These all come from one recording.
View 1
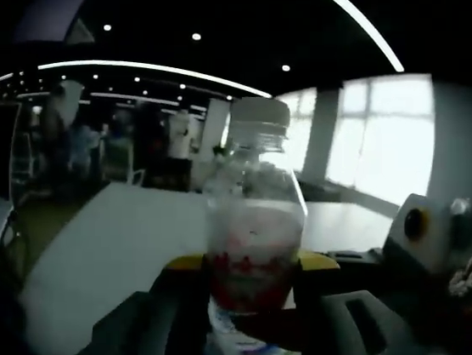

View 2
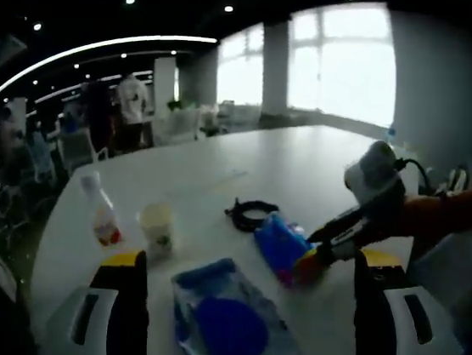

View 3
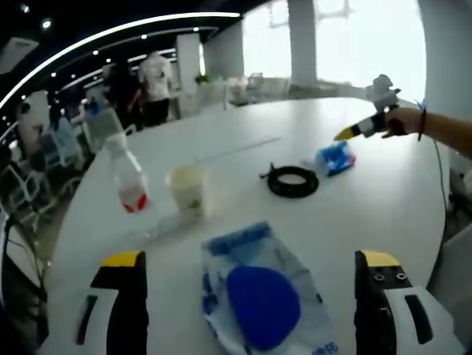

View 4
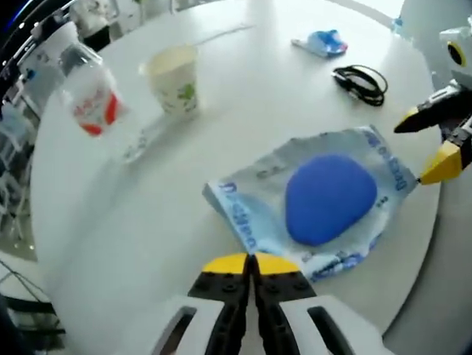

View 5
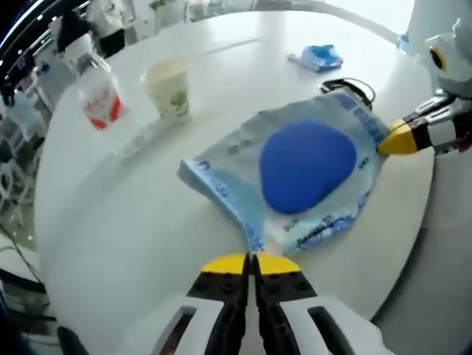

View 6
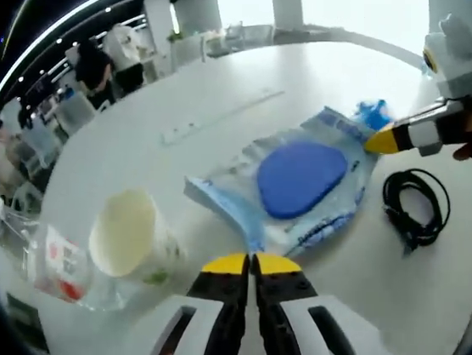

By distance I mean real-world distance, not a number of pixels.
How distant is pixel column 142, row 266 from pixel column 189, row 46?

2.07 metres

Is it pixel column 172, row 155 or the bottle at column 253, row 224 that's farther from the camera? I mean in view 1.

Pixel column 172, row 155

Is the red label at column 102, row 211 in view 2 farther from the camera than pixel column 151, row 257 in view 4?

Yes

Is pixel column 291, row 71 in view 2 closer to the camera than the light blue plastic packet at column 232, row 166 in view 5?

No

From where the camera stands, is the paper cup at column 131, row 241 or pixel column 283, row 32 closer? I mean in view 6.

The paper cup at column 131, row 241

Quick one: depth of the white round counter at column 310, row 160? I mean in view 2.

0.75 metres

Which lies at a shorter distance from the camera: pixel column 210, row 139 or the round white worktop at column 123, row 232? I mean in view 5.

The round white worktop at column 123, row 232

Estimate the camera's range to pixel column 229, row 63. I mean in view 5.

0.34 metres

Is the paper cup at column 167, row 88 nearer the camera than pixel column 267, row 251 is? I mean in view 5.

No

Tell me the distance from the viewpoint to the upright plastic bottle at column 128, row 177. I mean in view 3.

0.22 metres

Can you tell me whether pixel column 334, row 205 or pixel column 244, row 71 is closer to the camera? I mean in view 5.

Pixel column 334, row 205

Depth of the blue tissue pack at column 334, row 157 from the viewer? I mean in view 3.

0.41 metres

